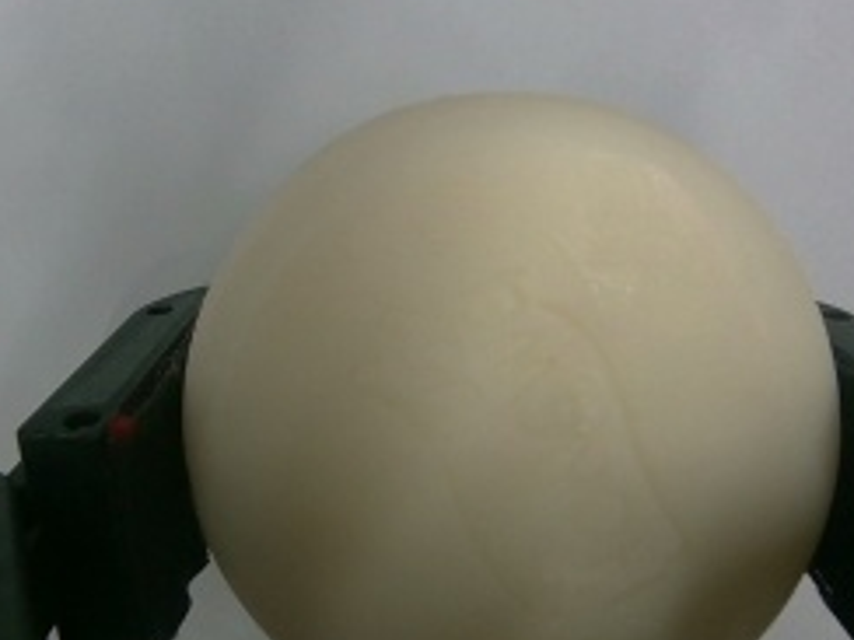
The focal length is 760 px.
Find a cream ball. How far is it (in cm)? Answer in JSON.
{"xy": [512, 400], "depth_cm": 6.8}
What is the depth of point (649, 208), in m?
0.070
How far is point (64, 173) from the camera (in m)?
0.157
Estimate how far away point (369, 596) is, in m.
0.072
